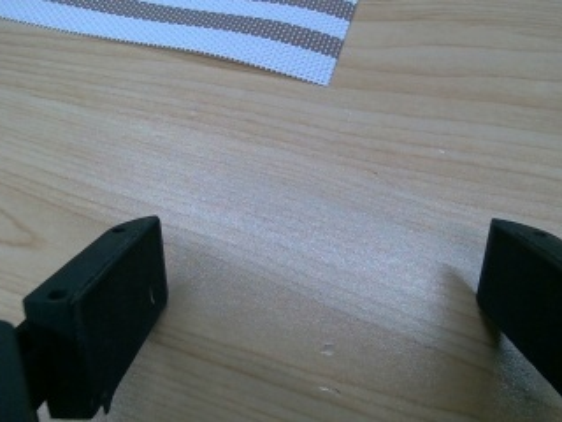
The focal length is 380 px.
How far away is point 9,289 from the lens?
0.347 feet

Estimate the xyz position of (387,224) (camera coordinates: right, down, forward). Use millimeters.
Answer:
(32, 4, 113)

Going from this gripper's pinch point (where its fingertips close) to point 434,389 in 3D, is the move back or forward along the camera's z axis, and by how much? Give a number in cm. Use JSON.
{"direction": "back", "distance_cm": 2.0}

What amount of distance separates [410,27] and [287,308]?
124 mm

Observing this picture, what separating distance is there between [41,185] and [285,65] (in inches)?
3.64

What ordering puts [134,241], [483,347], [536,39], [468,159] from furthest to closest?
[536,39], [468,159], [483,347], [134,241]

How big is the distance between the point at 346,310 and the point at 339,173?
0.04m

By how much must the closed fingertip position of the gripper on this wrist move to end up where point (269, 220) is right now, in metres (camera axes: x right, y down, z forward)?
(-0.015, -0.004, 0.002)

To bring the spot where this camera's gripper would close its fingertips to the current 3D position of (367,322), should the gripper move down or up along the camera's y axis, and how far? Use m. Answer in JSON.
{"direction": "down", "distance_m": 0.023}

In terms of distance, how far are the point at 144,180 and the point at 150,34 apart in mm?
68

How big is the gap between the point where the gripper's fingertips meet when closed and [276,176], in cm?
2.3

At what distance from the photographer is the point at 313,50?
0.15 meters

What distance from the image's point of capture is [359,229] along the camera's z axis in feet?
0.37

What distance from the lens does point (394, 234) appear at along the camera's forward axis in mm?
111

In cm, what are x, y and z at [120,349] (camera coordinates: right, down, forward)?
(-2.9, 2.5, 6.9)

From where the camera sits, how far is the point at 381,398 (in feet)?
0.30

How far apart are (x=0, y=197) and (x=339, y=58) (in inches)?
4.89

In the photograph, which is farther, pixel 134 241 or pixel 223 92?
pixel 223 92

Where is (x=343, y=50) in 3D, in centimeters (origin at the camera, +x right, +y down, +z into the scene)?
(2.4, -6.2, 14.7)

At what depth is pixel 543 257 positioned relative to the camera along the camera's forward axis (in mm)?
68

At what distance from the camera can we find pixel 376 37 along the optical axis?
0.15 m

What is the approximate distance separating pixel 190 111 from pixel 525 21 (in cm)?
14.1

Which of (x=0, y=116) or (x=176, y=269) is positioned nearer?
(x=176, y=269)

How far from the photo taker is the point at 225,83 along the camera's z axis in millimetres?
140

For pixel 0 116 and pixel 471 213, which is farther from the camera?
pixel 0 116

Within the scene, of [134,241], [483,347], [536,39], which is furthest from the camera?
[536,39]

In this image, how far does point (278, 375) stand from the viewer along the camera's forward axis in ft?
0.31
